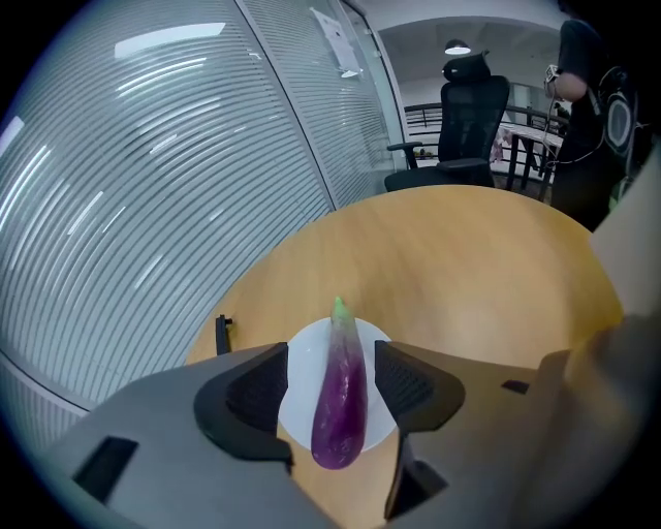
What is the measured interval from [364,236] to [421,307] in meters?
0.175

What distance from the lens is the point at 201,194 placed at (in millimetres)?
289

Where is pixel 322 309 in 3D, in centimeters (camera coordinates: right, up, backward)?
(-1.1, -6.4, -22.4)

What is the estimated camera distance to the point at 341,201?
0.716m

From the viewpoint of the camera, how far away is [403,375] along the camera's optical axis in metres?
0.063

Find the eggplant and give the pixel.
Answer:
(341, 398)

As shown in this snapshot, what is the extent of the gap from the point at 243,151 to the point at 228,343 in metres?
0.470

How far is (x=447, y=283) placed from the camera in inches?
6.96

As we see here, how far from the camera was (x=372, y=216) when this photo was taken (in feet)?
1.103

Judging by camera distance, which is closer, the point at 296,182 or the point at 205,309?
the point at 205,309

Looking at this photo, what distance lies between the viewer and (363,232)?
30.9cm

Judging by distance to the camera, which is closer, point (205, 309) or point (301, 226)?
point (205, 309)

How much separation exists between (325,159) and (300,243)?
44.3 centimetres

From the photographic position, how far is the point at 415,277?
0.202 m

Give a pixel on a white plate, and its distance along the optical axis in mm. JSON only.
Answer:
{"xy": [301, 387], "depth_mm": 150}

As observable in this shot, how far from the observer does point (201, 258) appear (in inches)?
12.41

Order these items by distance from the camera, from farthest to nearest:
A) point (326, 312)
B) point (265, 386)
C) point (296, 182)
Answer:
point (296, 182) → point (326, 312) → point (265, 386)

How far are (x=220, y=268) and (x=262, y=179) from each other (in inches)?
11.11

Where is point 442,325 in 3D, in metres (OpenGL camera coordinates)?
(0.128, -0.068, -0.149)
